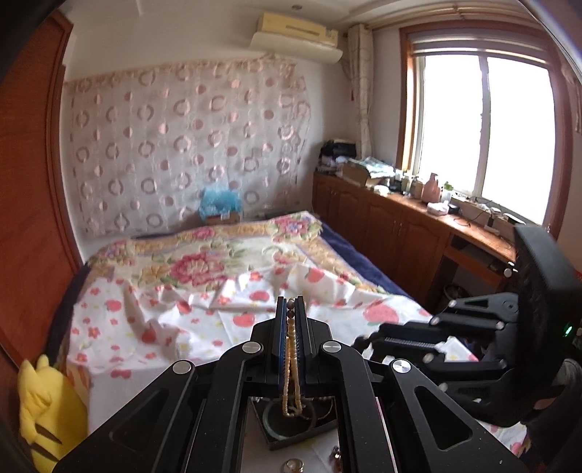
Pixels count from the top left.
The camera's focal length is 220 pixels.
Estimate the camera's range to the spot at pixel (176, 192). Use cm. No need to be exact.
173 cm.

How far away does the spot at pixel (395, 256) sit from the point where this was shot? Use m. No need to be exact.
1.49 m.

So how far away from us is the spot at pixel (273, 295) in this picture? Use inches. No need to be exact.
34 in.

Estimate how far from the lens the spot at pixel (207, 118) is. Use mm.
1567 mm.

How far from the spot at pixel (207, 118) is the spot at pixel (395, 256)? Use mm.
1859 mm.

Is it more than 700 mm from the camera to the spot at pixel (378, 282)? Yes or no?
Yes.

